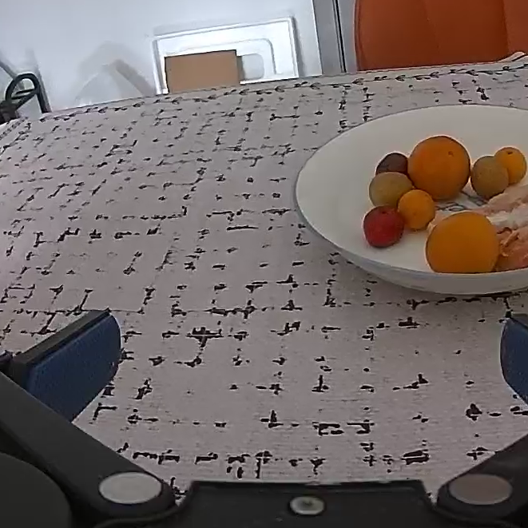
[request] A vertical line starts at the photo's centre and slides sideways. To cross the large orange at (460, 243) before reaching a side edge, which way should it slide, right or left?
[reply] right
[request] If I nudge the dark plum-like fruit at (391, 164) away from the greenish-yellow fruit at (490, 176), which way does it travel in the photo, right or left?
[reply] left
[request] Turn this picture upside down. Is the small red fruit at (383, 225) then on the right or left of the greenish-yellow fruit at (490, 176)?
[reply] right
